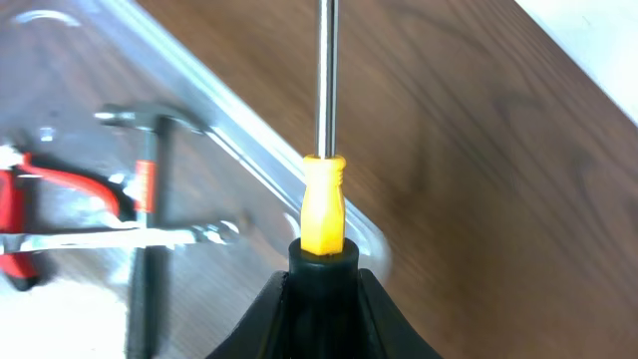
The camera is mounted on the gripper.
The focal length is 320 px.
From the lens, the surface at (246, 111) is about 0.259 meters away.
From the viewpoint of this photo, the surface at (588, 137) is 0.316 meters away.
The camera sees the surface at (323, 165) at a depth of 0.075 meters.
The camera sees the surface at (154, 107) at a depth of 0.246 meters.
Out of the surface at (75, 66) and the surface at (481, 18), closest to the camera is the surface at (75, 66).
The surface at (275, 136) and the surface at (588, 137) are 0.306 meters apart.
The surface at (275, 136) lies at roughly 0.261 meters from the camera.
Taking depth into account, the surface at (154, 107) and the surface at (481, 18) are 0.309 meters apart.
